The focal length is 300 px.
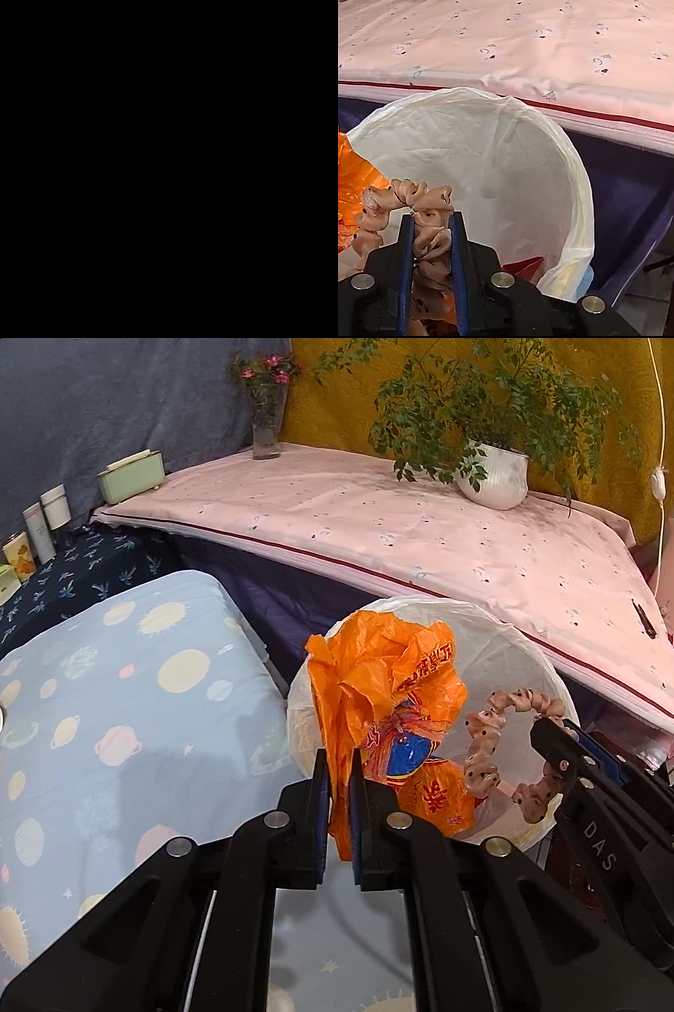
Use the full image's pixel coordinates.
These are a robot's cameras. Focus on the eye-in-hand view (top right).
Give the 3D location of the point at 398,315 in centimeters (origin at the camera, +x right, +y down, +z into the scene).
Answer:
(-2.6, 3.9, 6.7)

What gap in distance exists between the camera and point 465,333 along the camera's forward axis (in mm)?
67

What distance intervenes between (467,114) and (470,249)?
0.21 metres

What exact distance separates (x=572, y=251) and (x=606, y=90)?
0.14m

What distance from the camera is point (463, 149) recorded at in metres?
0.32

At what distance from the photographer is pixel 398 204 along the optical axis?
0.408 feet

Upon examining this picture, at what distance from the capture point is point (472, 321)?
0.225 ft

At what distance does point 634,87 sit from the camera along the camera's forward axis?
234 millimetres

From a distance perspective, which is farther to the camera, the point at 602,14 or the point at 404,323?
the point at 602,14

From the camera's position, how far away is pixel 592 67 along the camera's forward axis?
0.857 ft

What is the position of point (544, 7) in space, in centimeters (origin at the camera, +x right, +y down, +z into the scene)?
(6.9, -23.5, 39.8)

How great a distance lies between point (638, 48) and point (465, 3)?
332 mm

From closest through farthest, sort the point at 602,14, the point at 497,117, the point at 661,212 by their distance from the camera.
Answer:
the point at 497,117
the point at 602,14
the point at 661,212

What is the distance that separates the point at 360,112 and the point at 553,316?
69.4 centimetres

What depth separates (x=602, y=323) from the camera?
68 millimetres

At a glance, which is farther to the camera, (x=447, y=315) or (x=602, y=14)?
(x=602, y=14)

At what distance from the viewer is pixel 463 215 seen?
0.38m
